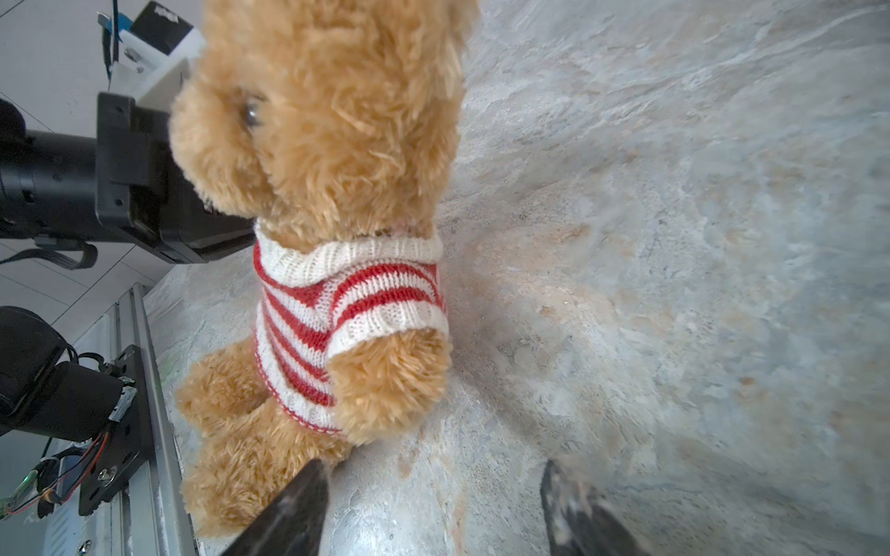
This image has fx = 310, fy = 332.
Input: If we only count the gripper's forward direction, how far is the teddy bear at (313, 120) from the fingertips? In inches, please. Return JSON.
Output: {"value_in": 1.6}
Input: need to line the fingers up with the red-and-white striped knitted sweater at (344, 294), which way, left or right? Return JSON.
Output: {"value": "left"}
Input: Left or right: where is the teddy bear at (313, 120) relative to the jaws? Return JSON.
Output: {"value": "left"}
